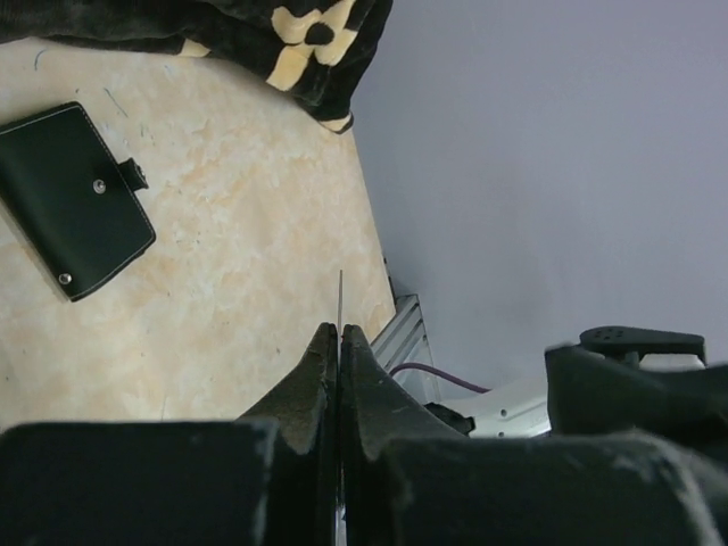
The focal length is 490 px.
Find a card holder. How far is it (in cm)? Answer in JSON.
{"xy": [65, 188], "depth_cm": 29.7}
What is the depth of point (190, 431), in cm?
3.3
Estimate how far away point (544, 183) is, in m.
0.66
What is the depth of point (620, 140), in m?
0.60
